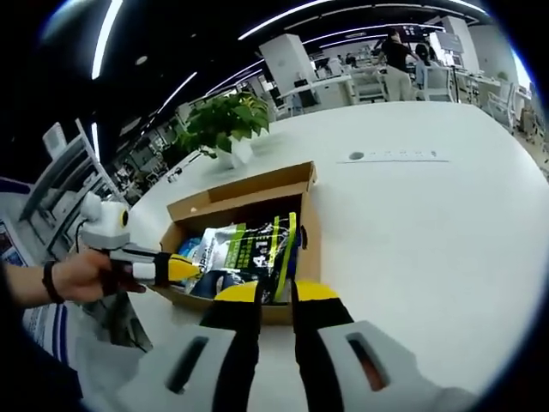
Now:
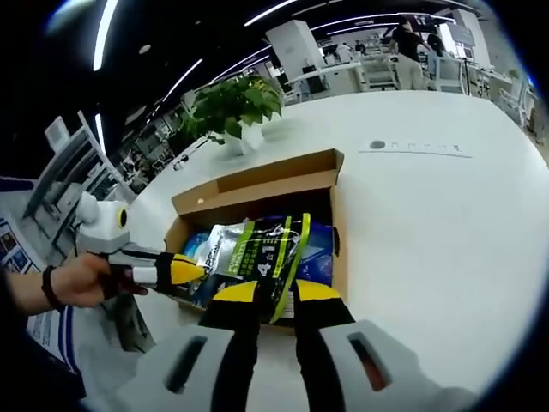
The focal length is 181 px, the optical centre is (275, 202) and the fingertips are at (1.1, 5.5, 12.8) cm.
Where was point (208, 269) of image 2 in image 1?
[203, 268]
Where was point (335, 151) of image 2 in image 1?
[312, 163]
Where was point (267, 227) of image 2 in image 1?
[257, 226]
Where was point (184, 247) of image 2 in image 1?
[178, 250]
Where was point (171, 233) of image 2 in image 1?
[166, 237]
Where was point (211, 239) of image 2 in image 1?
[204, 241]
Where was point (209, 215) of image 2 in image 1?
[202, 221]
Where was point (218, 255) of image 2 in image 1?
[212, 255]
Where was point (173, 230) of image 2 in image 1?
[168, 235]
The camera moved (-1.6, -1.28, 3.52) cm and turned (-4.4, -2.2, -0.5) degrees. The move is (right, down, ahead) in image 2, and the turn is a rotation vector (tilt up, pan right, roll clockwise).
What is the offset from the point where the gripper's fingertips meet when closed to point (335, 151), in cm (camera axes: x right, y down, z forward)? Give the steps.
Match in image 1: (312, 163)
Lens distortion: too large to triangulate
Depth ≈ 29.9 cm
Right of the camera ≈ 10.7 cm
Down from the camera ≈ -9.1 cm
From the fingertips = (right, down, depth) - fingertips = (10.7, -9.1, 29.9) - (1.1, 5.5, 12.8) = (9.6, -14.6, 17.1) cm
Would closing now pinch that exact spot? no
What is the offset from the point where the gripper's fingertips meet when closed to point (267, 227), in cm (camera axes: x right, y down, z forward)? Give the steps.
Match in image 1: (257, 226)
Lens distortion: too large to triangulate
Depth ≈ 21.3 cm
Right of the camera = (x - centre x) × depth / focal length = (267 - 275) × 21.3 / 181 = -0.9 cm
Down from the camera = (y - centre y) × depth / focal length = (227 - 202) × 21.3 / 181 = 2.9 cm
From the fingertips = (right, down, depth) - fingertips = (-0.9, 2.9, 21.3) - (1.1, 5.5, 12.8) = (-2.0, -2.6, 8.5) cm
Would closing now pinch that exact spot? no
